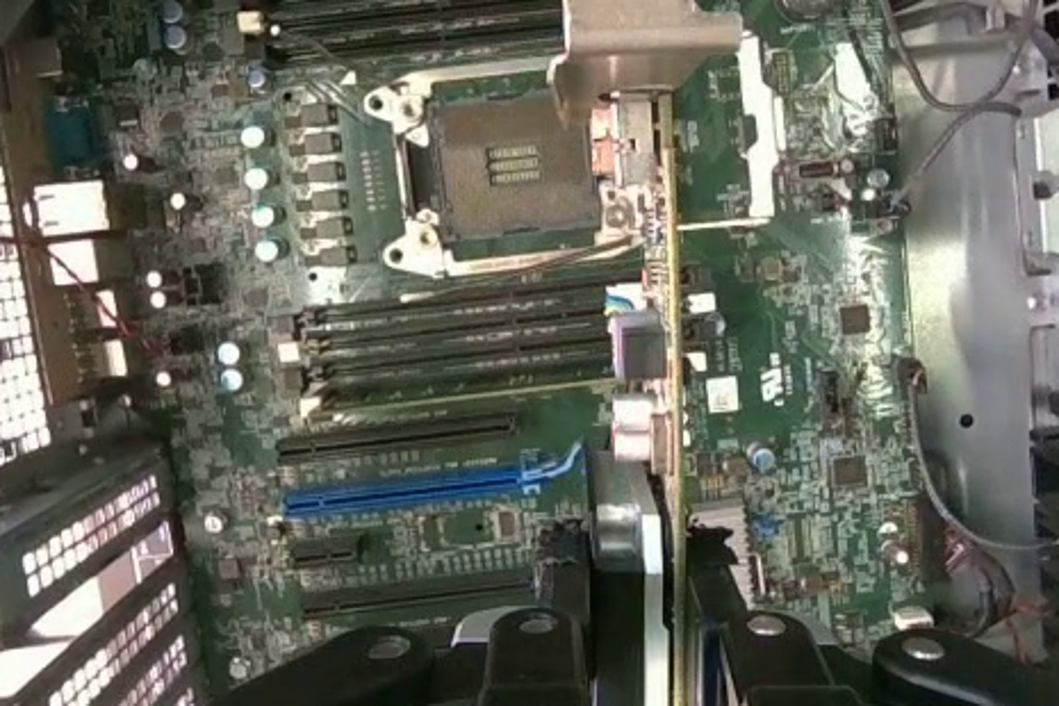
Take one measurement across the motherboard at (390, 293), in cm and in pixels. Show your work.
Physical size ≈ 30.1 cm
Endpoints: (75, 314), (902, 261)
Size in pixels = sqrt((902 - 75)^2 + (314 - 261)^2) = 829 px
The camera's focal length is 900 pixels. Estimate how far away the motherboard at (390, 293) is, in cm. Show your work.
Depth = focal length * physical size / size in pixels = 900 * 30.1 / 829 = 32.7 cm
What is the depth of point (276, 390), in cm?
33.5
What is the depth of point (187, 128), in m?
0.33
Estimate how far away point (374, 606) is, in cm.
34.2
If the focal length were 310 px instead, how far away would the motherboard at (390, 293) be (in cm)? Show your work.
Depth = focal length * physical size / size in pixels = 310 * 30.1 / 829 = 11.3 cm
